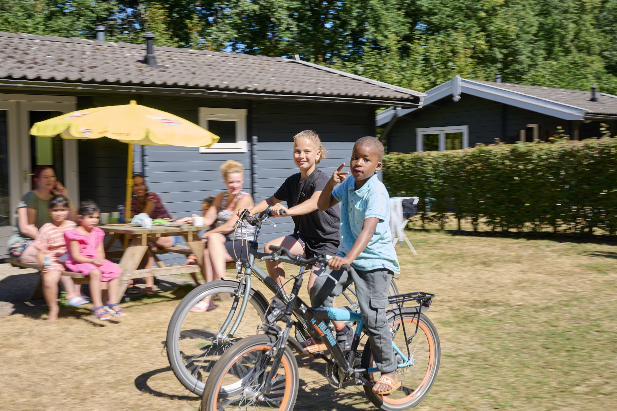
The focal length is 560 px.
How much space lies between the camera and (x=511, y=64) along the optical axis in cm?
3161

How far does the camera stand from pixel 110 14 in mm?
24438

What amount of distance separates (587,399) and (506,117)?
47.1ft

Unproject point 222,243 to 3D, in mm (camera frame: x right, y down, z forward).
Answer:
(-907, 407, 5906)

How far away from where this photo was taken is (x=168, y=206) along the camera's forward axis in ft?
30.1

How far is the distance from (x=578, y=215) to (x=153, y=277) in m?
7.96

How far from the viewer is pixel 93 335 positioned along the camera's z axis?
540 centimetres

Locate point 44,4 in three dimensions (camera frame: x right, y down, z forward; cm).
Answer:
(-1042, -795, 2203)

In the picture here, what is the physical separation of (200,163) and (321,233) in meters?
5.72

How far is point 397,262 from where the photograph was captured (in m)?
3.55

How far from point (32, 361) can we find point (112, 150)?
535 centimetres

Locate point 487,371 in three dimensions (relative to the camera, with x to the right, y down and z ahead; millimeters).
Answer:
(1398, 1300, 4367)

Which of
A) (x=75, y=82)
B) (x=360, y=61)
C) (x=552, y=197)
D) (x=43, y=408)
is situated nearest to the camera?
(x=43, y=408)

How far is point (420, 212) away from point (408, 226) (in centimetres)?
47

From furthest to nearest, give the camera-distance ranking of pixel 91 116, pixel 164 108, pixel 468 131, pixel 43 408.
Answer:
pixel 468 131
pixel 164 108
pixel 91 116
pixel 43 408

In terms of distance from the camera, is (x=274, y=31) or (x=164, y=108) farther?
(x=274, y=31)

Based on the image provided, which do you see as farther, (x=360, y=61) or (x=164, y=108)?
(x=360, y=61)

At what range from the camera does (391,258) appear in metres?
3.46

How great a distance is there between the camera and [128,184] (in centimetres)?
717

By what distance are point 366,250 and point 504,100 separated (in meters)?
14.4

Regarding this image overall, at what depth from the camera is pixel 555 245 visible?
1021 cm

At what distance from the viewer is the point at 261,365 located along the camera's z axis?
3.15 metres

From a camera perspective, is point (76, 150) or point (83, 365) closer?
point (83, 365)
